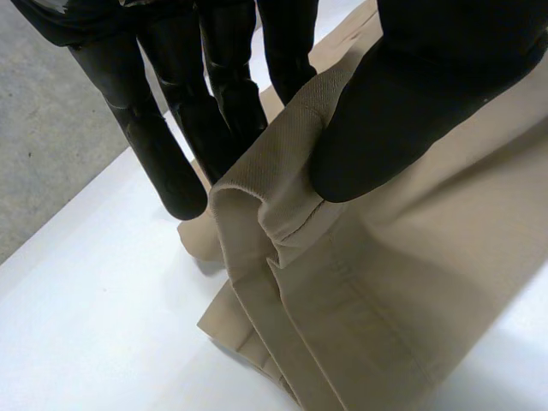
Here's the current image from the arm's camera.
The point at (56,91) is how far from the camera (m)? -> It's 0.577 m away.
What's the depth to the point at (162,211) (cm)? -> Its depth is about 37.0 cm.
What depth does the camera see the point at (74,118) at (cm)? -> Close to 60.3 cm.
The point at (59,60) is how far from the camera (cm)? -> The camera is 57.0 cm from the point at (59,60).
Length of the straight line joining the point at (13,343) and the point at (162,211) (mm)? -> roughly 192 mm
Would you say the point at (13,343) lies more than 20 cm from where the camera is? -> Yes
